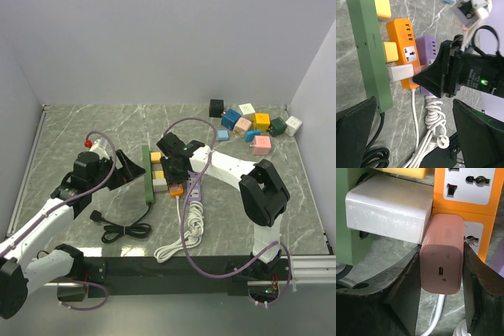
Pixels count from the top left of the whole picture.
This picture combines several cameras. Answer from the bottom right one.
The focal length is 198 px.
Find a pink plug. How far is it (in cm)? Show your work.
Location: (442, 253)
Edge pixels: (420, 253), (463, 255)
Size in the image = √((463 − 420)² + (255 − 253)²) = 43 px
True size ≈ 2.6 cm
Distance = focal length × true size ÷ size in the image = 198 × 2.6 ÷ 43 = 12.0 cm
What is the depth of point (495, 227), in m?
0.19
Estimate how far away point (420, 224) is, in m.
0.13
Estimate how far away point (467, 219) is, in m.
0.15
